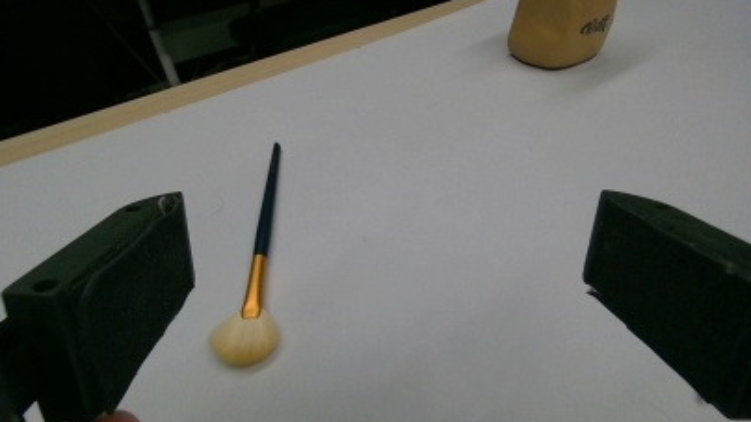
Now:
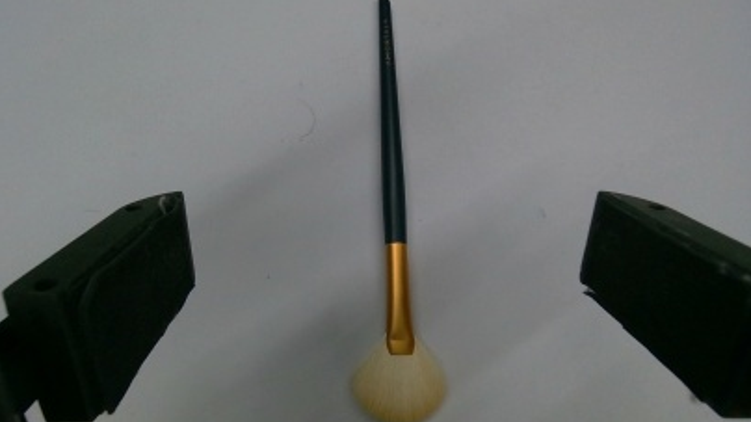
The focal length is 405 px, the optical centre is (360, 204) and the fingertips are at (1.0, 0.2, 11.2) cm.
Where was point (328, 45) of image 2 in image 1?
[238, 169]
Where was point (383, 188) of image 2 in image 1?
[258, 227]
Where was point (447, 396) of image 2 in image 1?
[281, 346]
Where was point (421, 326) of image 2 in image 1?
[270, 304]
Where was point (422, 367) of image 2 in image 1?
[264, 326]
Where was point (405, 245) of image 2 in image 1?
[265, 257]
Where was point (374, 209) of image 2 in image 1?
[251, 241]
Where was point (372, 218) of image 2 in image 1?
[249, 248]
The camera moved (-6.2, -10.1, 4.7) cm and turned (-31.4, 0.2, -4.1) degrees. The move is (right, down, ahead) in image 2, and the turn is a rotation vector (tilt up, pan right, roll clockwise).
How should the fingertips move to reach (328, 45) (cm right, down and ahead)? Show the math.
In image 1: (238, 169)
Lens distortion: small
Corrected for the turn = (238, 169) rotated by (31.4, -0.2, 4.1) degrees = (219, -106)
Shift in y = -106 - 45 = -151 px
Pixels from centre = -106 - 204 = -310 px
Depth = (focal length × move down - pixels from centre × move ahead) / shift = (405 × (-10.1) - (-310) × 4.7) / (-151) = (-4090.5 - (-1457)) / (-151) = -2633.5 / (-151) = 17.4 cm
Right of the camera = (x - centre x) × depth / focal length = (328 - 360) × 17.4 / 405 = -1.4 cm
Down from the camera = (y - centre y) × depth / focal length = (45 - 204) × 17.4 / 405 = -6.8 cm
From the fingertips = (right, down, depth) - fingertips = (-1.4, -6.8, 17.4) - (1.0, 0.2, 11.2) = (-2.4, -7.0, 6.2) cm
Between the fingers? no
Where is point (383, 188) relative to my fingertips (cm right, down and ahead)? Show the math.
In image 1: (258, 227)
Lens distortion: small
Corrected for the turn = (258, 227) rotated by (31.4, -0.2, 4.1) degrees = (250, -22)
Shift in y = -22 - 188 = -210 px
Pixels from centre = -22 - 204 = -226 px
Depth = (focal length × move down - pixels from centre × move ahead) / shift = (405 × (-10.1) - (-226) × 4.7) / (-210) = (-4090.5 - (-1062.2)) / (-210) = -3028.3 / (-210) = 14.4 cm
Right of the camera = (x - centre x) × depth / focal length = (383 - 360) × 14.4 / 405 = 0.8 cm
Down from the camera = (y - centre y) × depth / focal length = (188 - 204) × 14.4 / 405 = -0.6 cm
From the fingertips = (right, down, depth) - fingertips = (0.8, -0.6, 14.4) - (1.0, 0.2, 11.2) = (-0.2, -0.8, 3.2) cm
Between the fingers? no
